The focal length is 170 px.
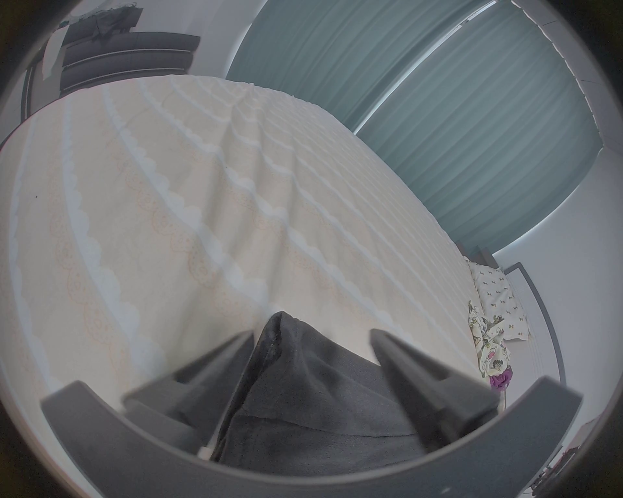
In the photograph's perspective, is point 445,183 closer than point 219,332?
No

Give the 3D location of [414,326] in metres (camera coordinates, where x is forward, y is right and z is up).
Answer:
(0.214, 0.156, -0.116)

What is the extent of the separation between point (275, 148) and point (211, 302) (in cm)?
25.1

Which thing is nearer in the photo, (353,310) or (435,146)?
(353,310)

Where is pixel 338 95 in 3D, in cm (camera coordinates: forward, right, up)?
(107.5, 22.9, 126.1)

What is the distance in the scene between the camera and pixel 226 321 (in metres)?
0.098

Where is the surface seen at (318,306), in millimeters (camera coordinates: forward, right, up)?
(144, 7, -51)

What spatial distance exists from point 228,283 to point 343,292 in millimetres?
111

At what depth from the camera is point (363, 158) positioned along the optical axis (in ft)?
1.989

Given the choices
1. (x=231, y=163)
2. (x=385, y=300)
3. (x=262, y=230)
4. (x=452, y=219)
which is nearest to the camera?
(x=262, y=230)

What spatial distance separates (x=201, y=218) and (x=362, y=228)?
0.747ft

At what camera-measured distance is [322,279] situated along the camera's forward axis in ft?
0.537

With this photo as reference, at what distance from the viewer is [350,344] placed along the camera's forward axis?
0.140 m

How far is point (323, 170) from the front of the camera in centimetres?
30.6

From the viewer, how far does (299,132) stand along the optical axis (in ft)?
1.219

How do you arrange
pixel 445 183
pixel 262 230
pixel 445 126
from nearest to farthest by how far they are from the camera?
pixel 262 230 < pixel 445 126 < pixel 445 183

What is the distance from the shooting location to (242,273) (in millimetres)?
121

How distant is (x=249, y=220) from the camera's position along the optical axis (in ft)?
0.488

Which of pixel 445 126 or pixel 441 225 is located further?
pixel 441 225

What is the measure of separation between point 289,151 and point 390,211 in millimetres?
298

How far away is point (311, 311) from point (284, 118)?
472 millimetres

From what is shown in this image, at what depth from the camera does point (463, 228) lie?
127.0 centimetres

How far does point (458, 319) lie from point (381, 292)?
390 millimetres
